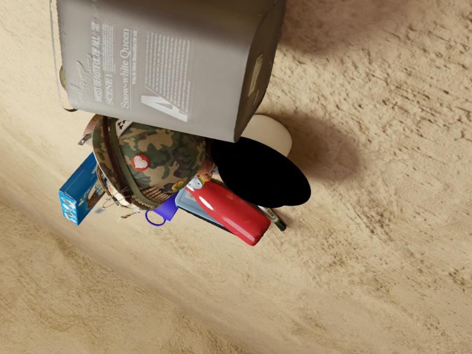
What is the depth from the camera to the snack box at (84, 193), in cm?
126.7
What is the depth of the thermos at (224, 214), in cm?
110.0
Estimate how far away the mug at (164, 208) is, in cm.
127.5
